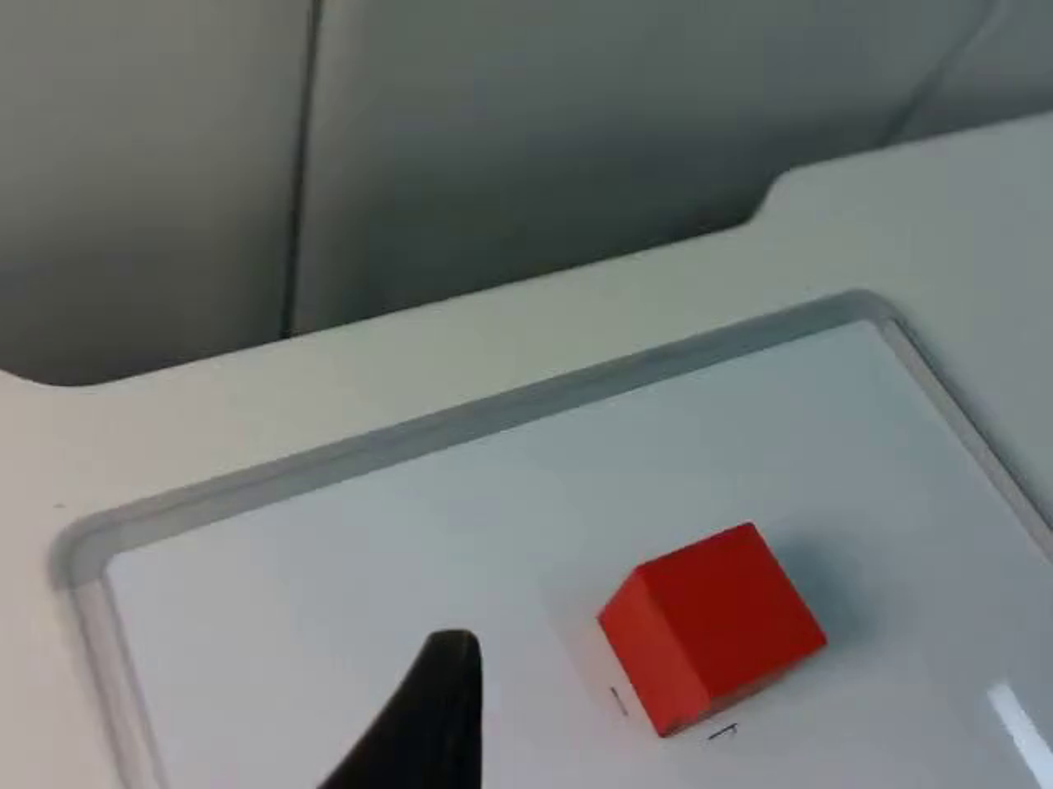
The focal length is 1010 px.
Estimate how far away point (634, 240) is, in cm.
61.0
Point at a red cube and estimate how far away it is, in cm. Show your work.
Pixel: (708, 620)
Endpoints: (624, 666), (789, 581)
Size in the image = √((789 − 624)² + (666 − 581)²) = 186 px
Physical size ≈ 6.8 cm
Distance from the camera = focal length × physical size / size in the image = 1010 × 6.8 / 186 = 36.9 cm
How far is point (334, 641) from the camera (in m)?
0.36
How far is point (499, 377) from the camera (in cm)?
45.1
